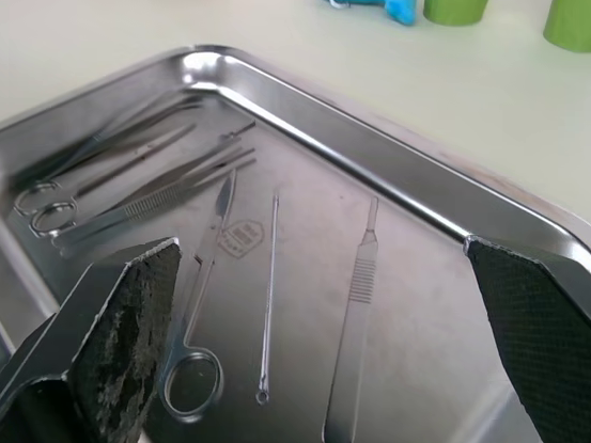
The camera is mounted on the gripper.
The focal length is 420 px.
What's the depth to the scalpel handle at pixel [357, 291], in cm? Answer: roughly 17.9 centimeters
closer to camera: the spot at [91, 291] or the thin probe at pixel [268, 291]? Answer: the spot at [91, 291]
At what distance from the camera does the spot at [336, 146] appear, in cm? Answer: roughly 24.3 centimeters
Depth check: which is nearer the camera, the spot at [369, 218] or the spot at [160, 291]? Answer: the spot at [160, 291]
